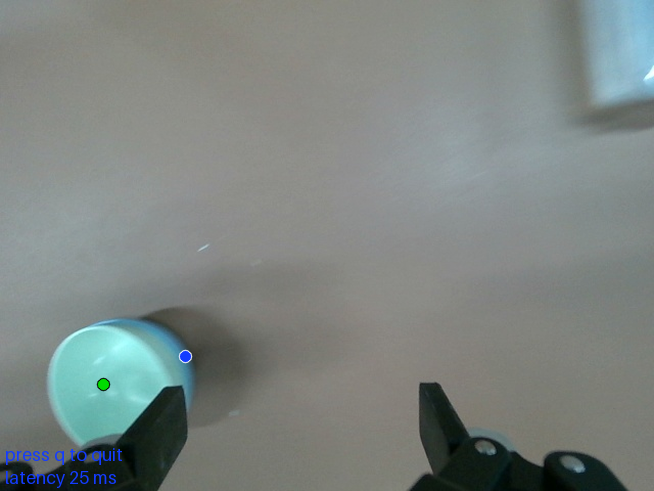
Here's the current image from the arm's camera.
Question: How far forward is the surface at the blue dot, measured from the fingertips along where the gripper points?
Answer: 9.4 inches

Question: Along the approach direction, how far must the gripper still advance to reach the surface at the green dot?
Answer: 9.0 inches

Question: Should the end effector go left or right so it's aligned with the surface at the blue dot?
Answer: Left

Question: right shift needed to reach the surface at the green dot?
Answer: No

